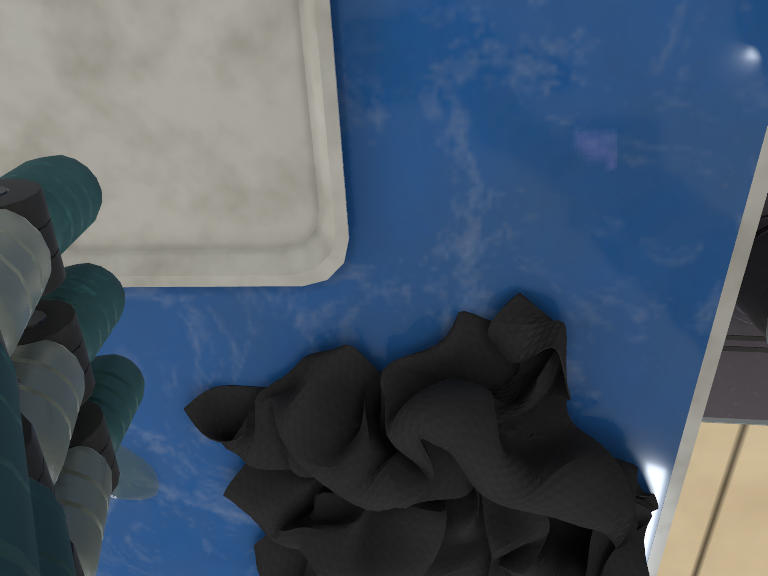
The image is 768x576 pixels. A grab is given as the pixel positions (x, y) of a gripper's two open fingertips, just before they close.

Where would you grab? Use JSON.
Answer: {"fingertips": [[477, 305], [580, 343]]}

